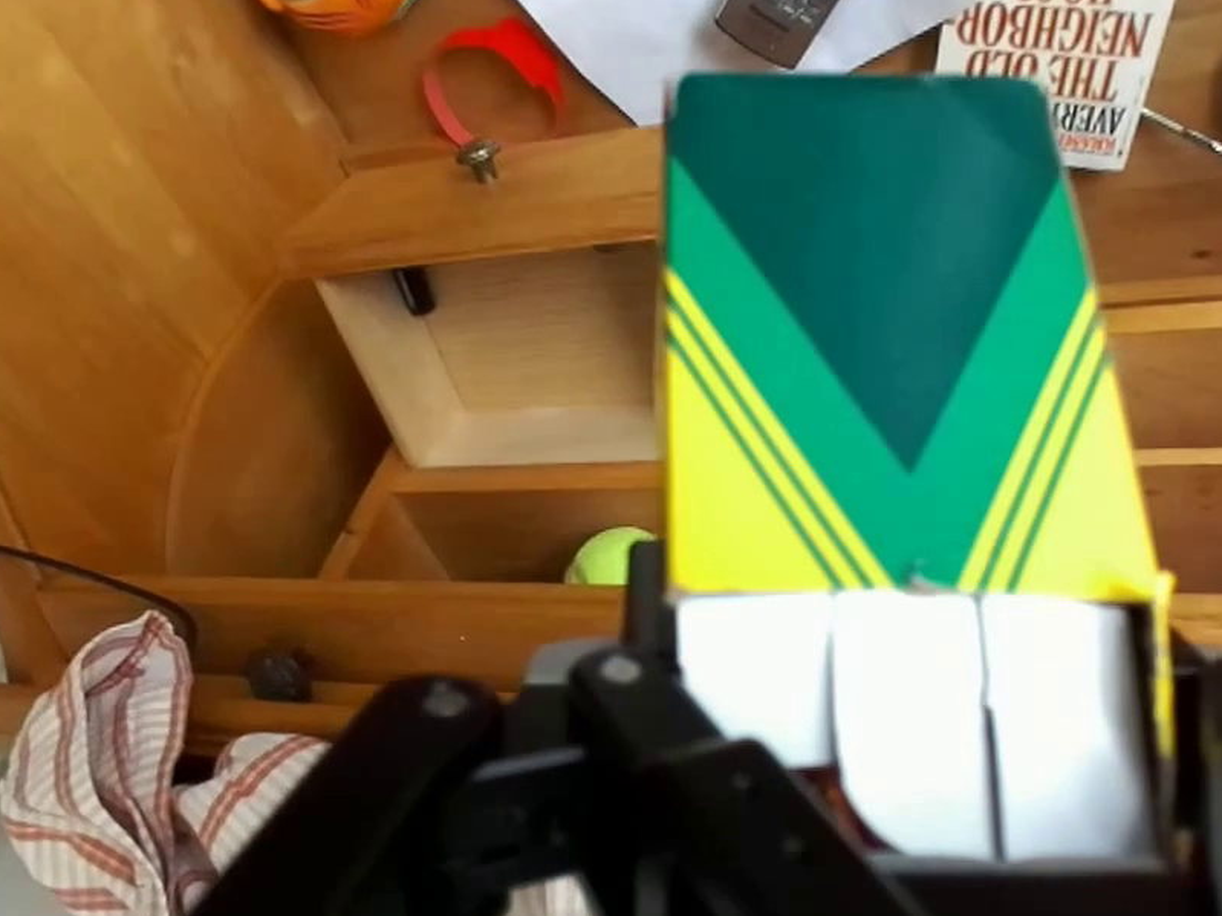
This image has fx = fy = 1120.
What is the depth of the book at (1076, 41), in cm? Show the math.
Physical size ~ 9.9 cm
Endpoints: (955, 20), (1157, 55)
Apparent size = sqrt((1157 - 955)**2 + (55 - 20)**2) = 205 px
Distance from the camera = focal length * physical size / apparent size = 1120 * 9.9 / 205 = 54.1 cm
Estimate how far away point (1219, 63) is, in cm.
56.2
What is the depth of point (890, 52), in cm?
60.2
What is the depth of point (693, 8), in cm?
61.1
